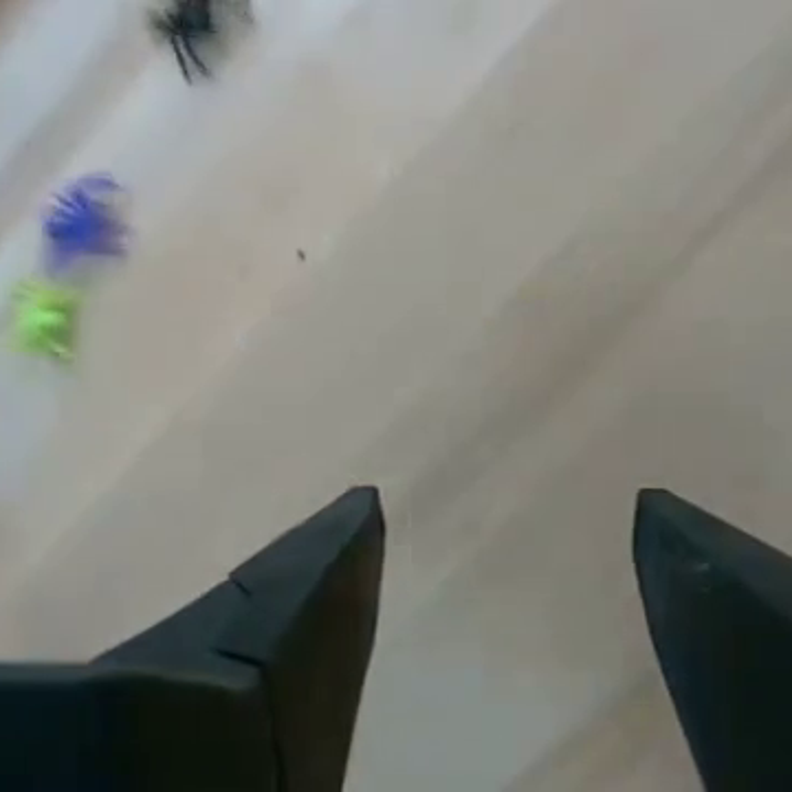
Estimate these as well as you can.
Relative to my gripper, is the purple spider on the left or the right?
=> Left.
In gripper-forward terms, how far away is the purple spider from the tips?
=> 11.8 cm.
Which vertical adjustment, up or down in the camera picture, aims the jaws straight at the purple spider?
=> Up.
